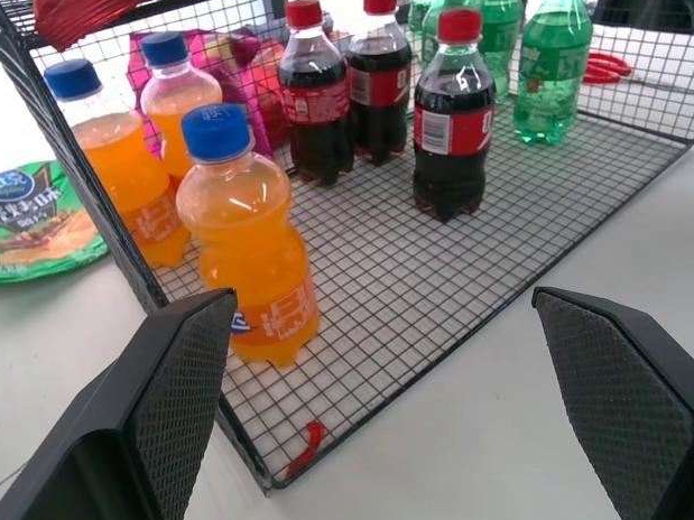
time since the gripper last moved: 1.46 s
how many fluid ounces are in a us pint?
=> there are 16 us fluid ounces in a us pint.
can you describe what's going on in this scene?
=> a two-fingered black gripper is reaching towards a black wire mesh rack on a pale surface. the rack holds small bottles of orange, dark and green drinks, with some colourful packaging behind them. a green packet lies outside the rack on the left.
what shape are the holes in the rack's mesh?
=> small squares
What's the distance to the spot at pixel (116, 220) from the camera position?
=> 15.1 centimeters
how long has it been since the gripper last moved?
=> 1.46 s
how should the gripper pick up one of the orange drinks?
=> close gently around the middle of the bottle and keep it upright, since soft plastic can squash if squeezed too hard.
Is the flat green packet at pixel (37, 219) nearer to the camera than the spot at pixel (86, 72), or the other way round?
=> The spot at pixel (86, 72)
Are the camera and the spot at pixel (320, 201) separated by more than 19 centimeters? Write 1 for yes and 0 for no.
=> 1
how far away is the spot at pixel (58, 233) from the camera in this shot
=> 40.0 centimeters
